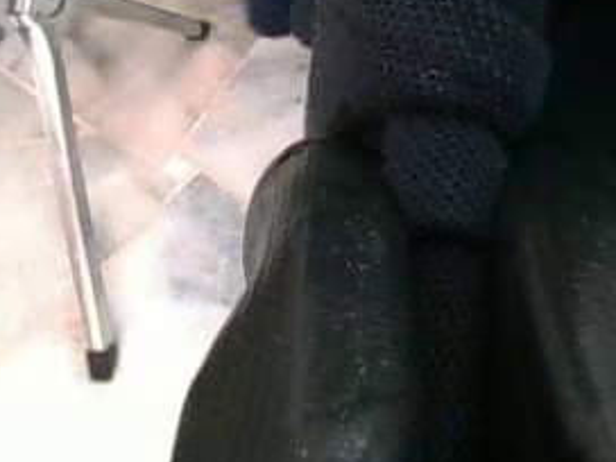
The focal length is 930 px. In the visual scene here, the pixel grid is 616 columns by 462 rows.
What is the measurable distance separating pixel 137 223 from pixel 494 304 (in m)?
0.937

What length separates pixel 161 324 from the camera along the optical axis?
0.924 meters

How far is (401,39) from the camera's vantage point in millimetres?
76

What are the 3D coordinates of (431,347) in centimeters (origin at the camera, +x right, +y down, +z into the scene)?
(1.0, 0.9, 7.6)

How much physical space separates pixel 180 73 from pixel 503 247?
1049 millimetres

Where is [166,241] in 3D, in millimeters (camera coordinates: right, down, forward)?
(-145, 9, 973)

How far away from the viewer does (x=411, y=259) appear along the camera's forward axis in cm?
7.8

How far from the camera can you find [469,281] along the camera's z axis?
0.255 feet

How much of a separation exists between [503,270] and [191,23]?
3.470ft

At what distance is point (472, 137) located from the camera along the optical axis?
0.254 feet

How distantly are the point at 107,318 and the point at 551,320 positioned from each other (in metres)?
0.869

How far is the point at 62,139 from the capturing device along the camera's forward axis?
813mm

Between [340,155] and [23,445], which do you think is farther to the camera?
[23,445]

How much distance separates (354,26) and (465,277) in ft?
0.077

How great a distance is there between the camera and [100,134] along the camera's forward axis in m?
1.063

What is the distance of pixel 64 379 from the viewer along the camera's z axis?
0.916m

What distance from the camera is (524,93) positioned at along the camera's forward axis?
0.257 feet

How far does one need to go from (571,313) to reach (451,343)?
1.4 cm

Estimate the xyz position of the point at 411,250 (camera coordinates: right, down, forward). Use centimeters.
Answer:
(0.9, 0.2, 7.9)
